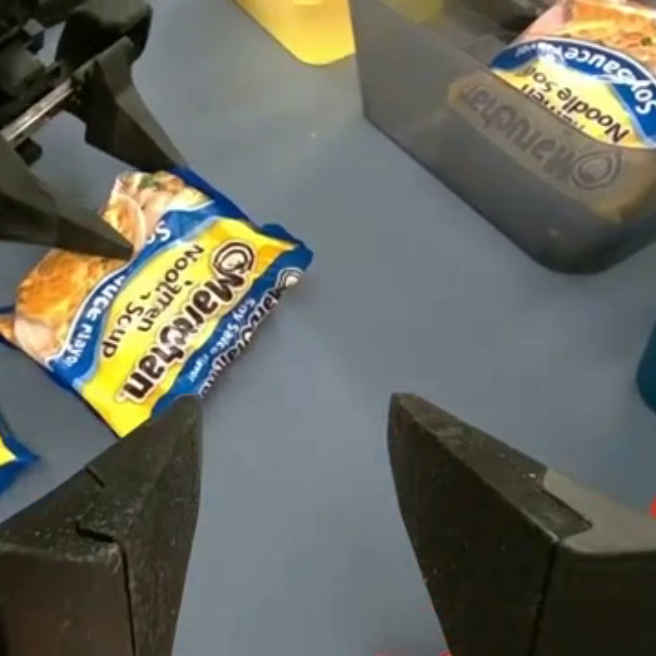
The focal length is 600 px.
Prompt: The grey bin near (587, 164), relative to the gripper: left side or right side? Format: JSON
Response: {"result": "right"}

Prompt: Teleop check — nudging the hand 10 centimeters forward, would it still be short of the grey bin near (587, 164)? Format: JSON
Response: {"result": true}

